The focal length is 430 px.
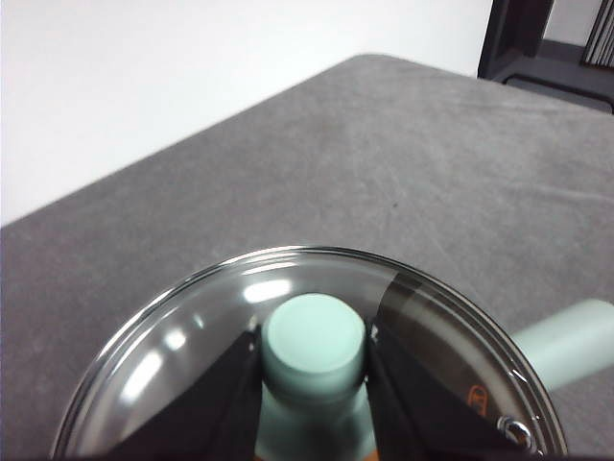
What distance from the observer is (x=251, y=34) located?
0.586 meters

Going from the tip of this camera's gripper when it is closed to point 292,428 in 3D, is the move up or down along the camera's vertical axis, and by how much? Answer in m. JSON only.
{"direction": "down", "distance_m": 0.024}

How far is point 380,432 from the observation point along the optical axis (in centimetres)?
10.5

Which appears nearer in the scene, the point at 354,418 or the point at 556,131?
the point at 354,418

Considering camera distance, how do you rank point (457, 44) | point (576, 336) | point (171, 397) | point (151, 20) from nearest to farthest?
point (171, 397), point (576, 336), point (151, 20), point (457, 44)

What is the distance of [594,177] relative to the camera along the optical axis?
50.0 centimetres

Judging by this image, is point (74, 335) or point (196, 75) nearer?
point (74, 335)

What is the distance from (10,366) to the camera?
320mm

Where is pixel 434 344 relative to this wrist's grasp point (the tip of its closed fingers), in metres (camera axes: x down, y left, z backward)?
(0.016, -0.047, -0.053)

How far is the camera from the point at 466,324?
0.176 meters

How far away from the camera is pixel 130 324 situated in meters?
0.169

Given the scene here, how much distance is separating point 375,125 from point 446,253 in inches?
9.86

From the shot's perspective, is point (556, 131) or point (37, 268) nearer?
point (37, 268)

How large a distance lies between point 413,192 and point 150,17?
0.341 m

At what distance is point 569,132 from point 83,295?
60.0 centimetres

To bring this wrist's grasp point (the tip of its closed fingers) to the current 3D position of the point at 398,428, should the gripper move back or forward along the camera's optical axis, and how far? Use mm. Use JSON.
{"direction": "back", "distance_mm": 37}

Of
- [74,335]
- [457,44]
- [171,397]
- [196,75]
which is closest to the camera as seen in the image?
[171,397]

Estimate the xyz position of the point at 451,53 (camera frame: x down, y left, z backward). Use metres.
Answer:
(-0.446, -0.344, -1.099)

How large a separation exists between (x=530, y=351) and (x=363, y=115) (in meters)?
0.471

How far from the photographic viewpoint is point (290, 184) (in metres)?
0.492

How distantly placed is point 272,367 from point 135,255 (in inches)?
13.14

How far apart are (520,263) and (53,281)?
41.6 cm

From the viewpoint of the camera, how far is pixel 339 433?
4.72 inches

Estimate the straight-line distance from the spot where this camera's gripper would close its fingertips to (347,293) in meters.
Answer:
0.074

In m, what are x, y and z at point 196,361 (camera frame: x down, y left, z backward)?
(0.053, 0.048, -0.176)

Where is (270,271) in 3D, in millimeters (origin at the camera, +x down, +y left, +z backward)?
(18, 20, -197)

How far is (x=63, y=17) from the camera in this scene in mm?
406
